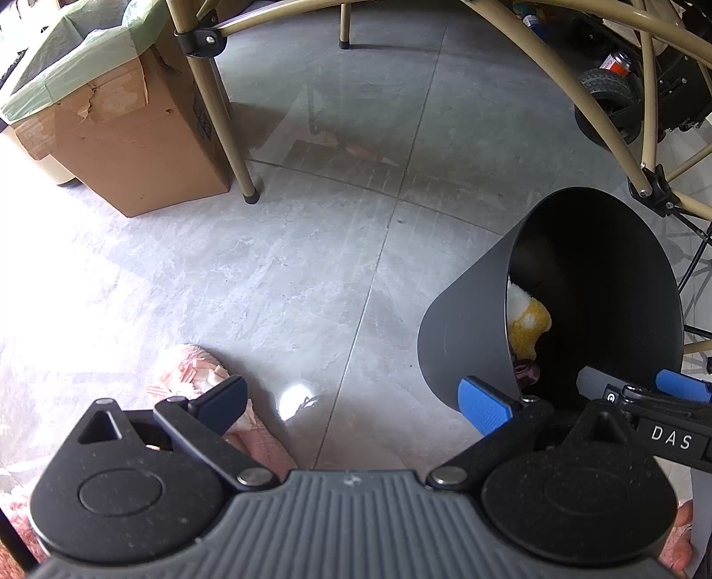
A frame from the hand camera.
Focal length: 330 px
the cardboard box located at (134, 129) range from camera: 0.287m.
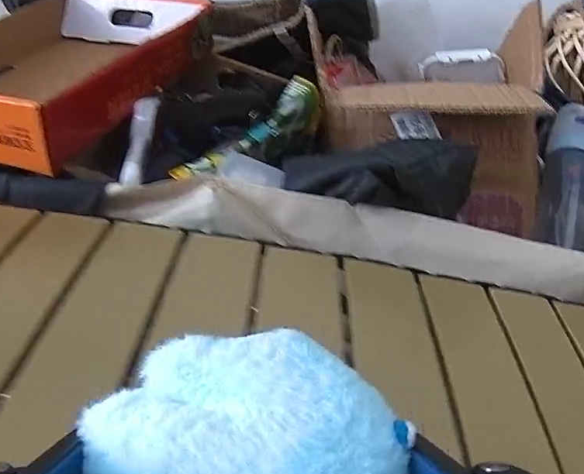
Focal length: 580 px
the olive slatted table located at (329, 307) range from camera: 0.382m.
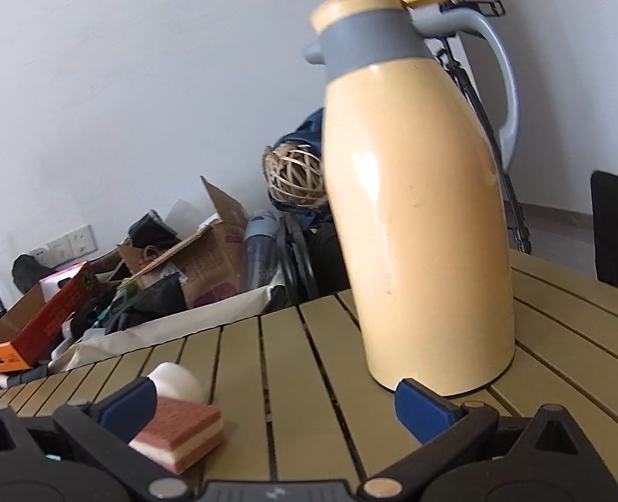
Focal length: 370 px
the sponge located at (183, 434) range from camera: 0.228m.
